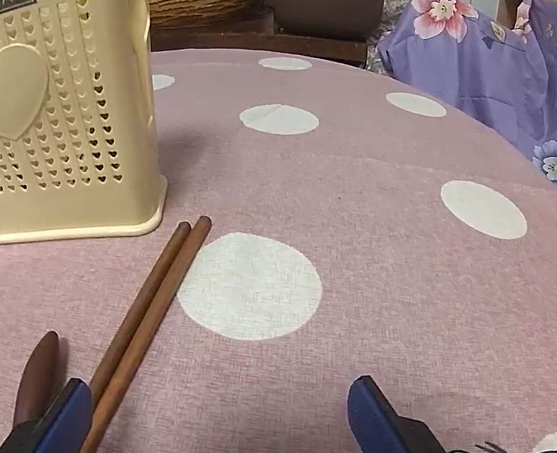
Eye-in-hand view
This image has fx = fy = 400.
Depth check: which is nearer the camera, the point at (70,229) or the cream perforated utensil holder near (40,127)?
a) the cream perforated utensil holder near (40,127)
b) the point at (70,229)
a)
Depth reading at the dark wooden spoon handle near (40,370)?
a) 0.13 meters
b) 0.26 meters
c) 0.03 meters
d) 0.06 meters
a)
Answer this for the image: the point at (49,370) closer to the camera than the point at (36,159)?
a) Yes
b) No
a)
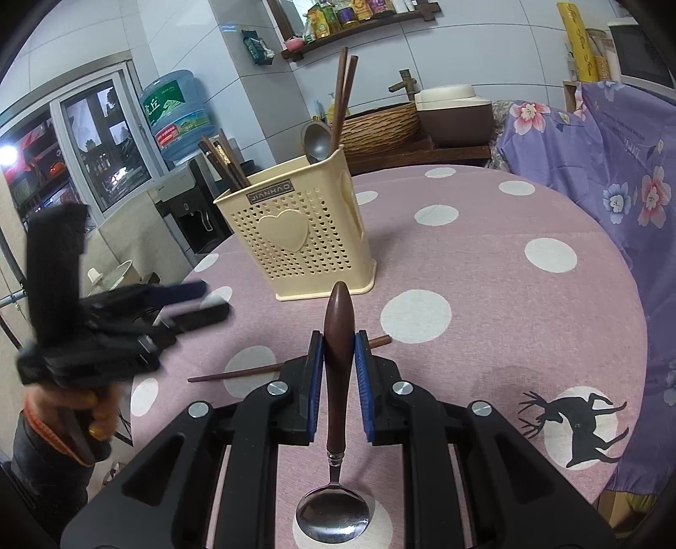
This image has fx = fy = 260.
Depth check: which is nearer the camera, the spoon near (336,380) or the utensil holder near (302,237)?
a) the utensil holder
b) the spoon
b)
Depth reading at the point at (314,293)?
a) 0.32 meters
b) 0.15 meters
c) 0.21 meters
a)
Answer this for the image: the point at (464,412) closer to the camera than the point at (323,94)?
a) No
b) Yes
b)
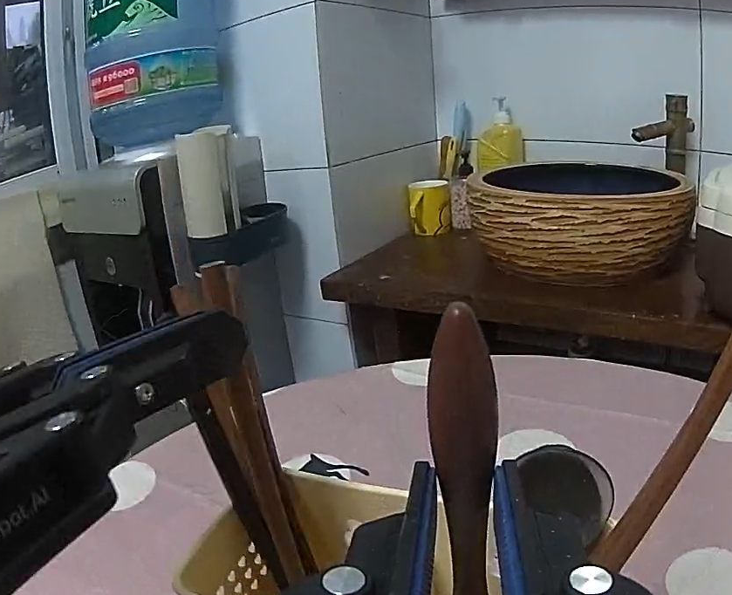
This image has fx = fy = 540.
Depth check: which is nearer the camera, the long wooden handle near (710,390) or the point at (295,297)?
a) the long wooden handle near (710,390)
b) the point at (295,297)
a)
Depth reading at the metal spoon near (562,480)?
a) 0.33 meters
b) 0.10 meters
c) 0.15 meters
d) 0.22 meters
c)
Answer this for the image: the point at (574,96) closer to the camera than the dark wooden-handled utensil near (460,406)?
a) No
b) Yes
a)
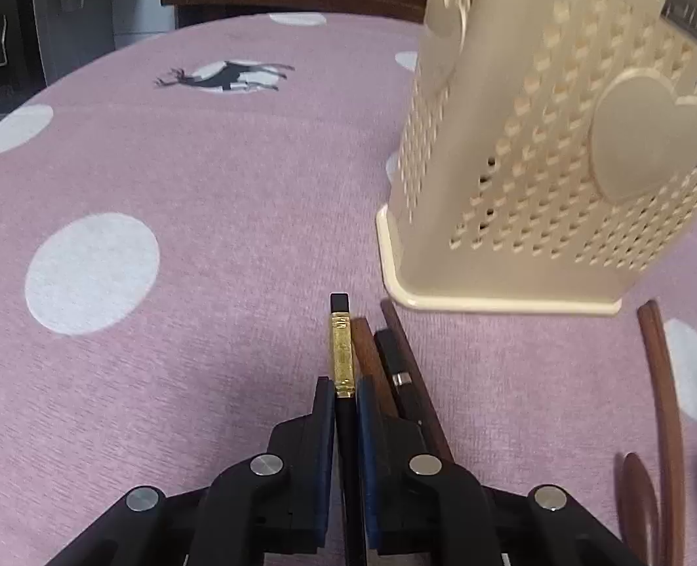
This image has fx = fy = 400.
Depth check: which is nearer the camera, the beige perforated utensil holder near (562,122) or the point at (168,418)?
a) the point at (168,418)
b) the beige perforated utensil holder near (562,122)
b)
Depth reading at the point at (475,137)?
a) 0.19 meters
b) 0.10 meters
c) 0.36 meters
b)
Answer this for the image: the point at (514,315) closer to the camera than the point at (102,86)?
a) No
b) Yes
b)
